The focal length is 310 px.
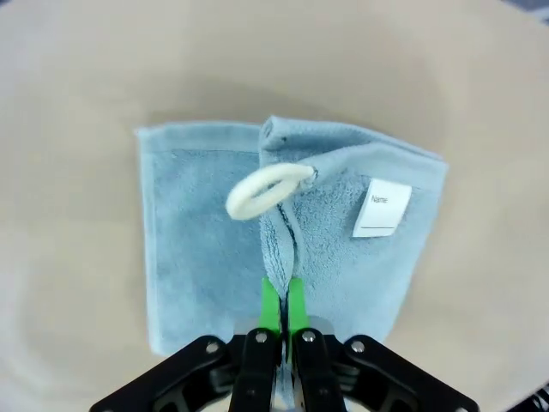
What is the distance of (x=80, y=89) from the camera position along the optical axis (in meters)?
0.171

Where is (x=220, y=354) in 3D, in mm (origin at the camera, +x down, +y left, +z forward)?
(47, 18, 95)

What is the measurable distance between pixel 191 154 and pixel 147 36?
0.087m

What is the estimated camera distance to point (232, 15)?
0.173 meters

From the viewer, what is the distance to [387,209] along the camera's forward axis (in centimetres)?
18.6

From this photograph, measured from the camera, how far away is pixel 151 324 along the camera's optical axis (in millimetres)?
216

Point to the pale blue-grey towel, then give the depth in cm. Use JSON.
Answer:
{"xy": [197, 222], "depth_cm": 19.2}

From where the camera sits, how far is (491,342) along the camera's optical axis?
0.948ft

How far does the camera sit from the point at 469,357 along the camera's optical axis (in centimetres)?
28.8

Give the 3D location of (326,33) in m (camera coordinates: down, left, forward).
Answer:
(-0.120, -0.034, 0.184)

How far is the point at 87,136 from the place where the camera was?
0.591 ft

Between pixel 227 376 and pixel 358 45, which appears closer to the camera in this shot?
pixel 227 376

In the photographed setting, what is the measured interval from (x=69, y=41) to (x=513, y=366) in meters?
0.626

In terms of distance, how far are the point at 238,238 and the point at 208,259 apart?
24 mm

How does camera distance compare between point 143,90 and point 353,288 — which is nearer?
point 143,90

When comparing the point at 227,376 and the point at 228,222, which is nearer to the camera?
the point at 227,376

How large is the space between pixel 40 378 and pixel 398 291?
1.190ft

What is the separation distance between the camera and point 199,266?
0.195 meters
